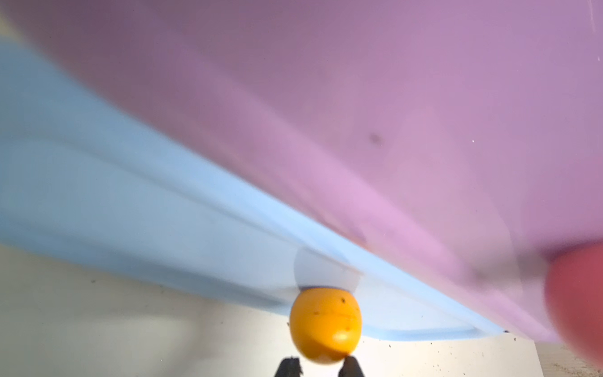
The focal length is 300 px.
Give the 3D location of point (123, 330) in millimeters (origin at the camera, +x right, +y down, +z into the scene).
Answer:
(-54, 41, 94)

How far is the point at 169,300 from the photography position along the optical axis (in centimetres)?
10.6

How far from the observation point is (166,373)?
0.098m

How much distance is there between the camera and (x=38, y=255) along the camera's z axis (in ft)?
0.281

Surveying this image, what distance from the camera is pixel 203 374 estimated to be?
0.347 ft

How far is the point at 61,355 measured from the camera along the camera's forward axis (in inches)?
3.26

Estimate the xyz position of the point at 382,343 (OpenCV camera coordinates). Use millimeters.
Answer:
(52, 93, 186)

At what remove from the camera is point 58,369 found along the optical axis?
82 mm

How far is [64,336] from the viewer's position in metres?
0.084

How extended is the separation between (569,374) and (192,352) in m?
0.711

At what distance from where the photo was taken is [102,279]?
0.310ft

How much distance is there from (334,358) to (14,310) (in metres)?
0.087

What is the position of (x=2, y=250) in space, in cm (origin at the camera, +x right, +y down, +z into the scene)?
(-7.6, 1.5, 8.1)

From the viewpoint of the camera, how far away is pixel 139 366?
0.308ft

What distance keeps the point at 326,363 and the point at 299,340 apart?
0.011m

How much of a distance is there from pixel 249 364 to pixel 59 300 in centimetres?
6.7
